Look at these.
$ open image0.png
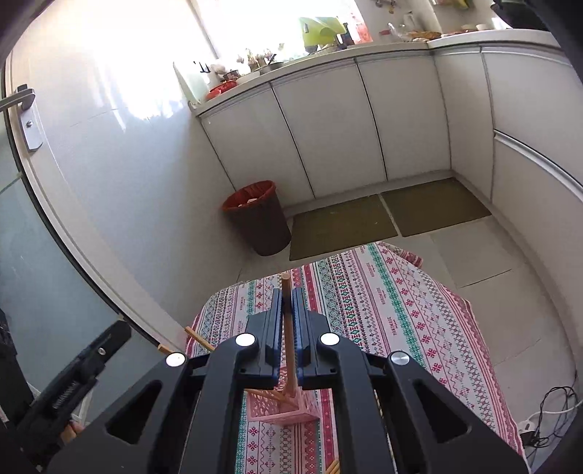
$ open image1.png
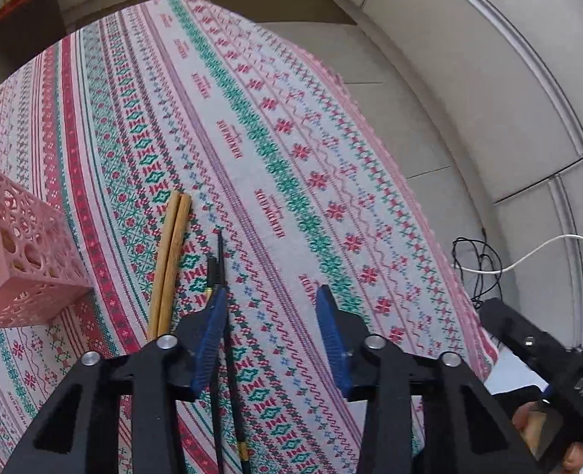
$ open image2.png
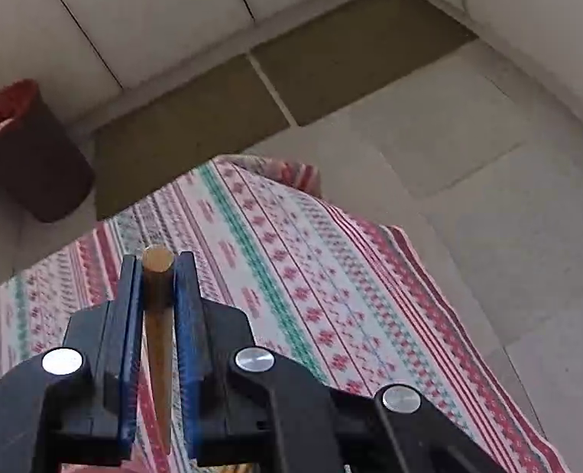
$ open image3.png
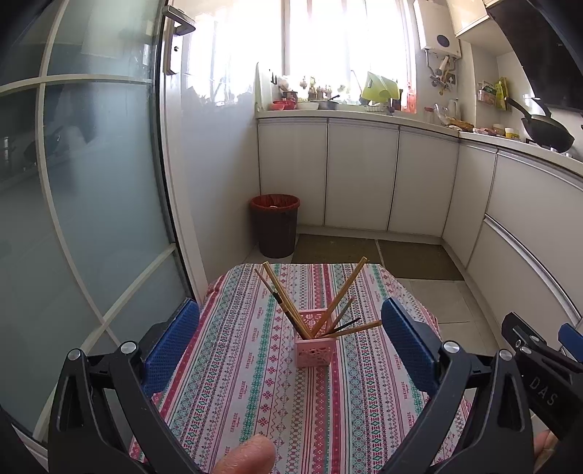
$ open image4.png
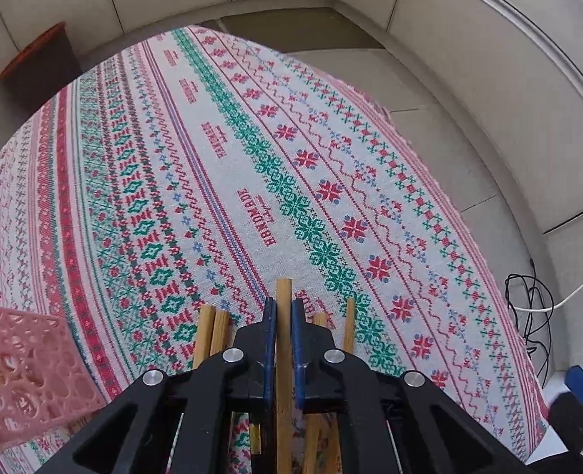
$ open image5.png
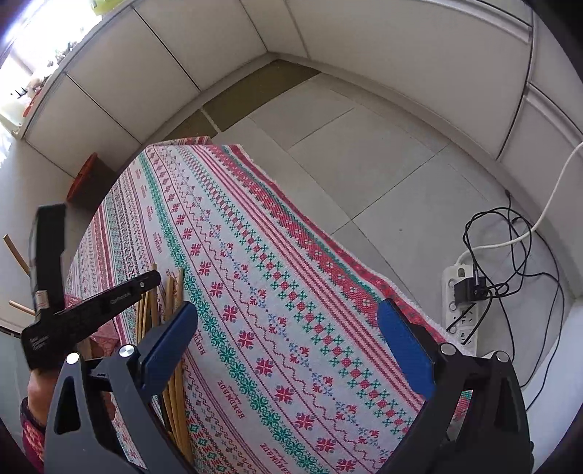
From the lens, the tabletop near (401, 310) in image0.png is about 37 centimeters away.
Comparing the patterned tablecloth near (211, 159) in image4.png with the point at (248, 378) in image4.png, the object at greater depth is the patterned tablecloth near (211, 159) in image4.png.
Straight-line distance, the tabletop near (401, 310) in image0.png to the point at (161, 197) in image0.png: 77 centimeters.
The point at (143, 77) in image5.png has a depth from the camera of 65 centimeters.
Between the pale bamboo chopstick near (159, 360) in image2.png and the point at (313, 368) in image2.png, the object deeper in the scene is the point at (313, 368) in image2.png.
